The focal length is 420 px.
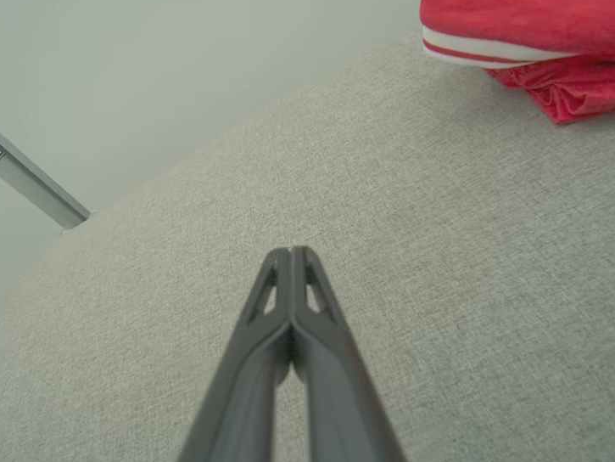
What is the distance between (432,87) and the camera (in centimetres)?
28.7

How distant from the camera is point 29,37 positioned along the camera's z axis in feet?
1.94

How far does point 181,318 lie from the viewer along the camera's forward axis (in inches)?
10.08

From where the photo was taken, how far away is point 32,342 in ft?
1.05

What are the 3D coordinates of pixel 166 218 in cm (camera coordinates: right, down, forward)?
(-11.8, -1.1, 34.6)

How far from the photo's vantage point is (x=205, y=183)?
358mm

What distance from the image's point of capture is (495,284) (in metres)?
0.19

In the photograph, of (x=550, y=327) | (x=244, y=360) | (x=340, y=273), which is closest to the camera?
(x=244, y=360)

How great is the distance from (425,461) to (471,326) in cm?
5.6

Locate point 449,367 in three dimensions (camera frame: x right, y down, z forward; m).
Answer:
(0.058, 0.055, 0.176)

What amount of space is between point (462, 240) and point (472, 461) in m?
0.09

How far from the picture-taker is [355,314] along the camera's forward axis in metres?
0.20

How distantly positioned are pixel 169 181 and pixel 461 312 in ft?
1.01

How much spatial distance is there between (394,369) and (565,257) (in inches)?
3.31

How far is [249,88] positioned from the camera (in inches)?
27.60

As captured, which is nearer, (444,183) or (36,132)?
(444,183)

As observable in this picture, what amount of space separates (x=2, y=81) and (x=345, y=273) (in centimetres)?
69.6

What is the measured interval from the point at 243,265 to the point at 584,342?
0.567 feet

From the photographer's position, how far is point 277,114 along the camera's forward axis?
380mm

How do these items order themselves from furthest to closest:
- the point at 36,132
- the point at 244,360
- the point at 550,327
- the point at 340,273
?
the point at 36,132
the point at 340,273
the point at 550,327
the point at 244,360

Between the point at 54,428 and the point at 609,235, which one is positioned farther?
the point at 54,428

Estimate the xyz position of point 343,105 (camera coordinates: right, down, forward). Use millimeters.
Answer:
(29, -98, 328)

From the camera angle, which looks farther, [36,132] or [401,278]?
[36,132]
